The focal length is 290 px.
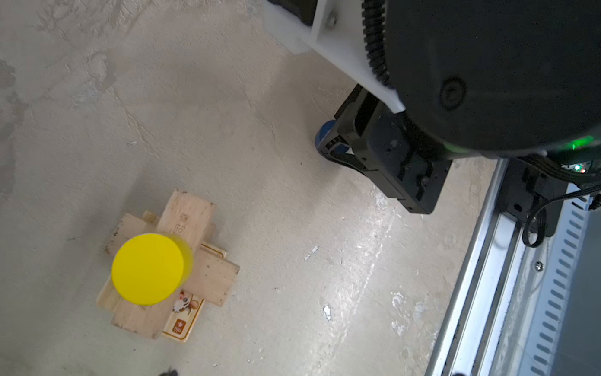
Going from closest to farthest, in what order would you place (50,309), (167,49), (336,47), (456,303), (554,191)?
(336,47), (50,309), (167,49), (456,303), (554,191)

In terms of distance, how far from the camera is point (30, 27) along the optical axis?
23.5 centimetres

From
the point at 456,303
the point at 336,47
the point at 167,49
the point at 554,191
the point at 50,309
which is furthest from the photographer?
the point at 554,191

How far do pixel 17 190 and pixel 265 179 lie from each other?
17.8 cm

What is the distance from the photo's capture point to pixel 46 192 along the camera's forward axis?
223mm

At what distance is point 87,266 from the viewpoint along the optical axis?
8.74 inches

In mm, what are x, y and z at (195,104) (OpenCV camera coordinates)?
(-88, -65, 251)

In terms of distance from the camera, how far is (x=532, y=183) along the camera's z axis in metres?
0.29

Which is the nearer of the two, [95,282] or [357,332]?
[95,282]

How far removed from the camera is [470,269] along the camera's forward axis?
0.28 m

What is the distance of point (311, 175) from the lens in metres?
0.26

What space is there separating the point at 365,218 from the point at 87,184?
22.6cm

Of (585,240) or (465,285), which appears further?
(585,240)

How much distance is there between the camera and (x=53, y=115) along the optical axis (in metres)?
0.23

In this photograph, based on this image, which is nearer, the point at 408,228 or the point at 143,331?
the point at 143,331

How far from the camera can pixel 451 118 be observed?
6.4cm

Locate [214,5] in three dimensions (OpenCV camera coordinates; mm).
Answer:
(-75, -150, 265)

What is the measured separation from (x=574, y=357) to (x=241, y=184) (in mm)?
382

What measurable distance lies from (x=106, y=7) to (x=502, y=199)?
0.40 metres

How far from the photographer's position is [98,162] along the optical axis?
0.760 feet

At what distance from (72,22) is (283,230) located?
228mm

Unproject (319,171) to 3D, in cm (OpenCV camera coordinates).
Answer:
(1.7, -1.4, 26.4)

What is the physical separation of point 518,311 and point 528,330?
0.02m
